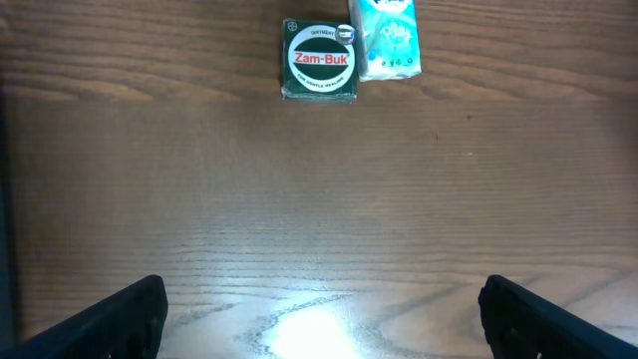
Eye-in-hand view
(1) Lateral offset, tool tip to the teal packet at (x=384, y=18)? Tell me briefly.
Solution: Around 52 millimetres to the right.
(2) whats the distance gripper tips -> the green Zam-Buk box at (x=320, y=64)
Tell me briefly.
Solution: About 218 millimetres straight-line.
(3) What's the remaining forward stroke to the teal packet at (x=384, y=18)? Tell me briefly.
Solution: Roughly 228 millimetres ahead of the tips.
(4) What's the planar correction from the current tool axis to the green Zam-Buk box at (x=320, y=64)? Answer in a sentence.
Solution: Move 1 millimetre to the left and 40 millimetres up.
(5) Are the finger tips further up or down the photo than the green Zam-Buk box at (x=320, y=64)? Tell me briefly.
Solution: The finger tips are further down in the photo.
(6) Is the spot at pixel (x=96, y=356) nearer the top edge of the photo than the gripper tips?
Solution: No.
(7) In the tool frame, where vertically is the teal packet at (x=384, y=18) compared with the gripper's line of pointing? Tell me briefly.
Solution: A correction of 75 millimetres up.
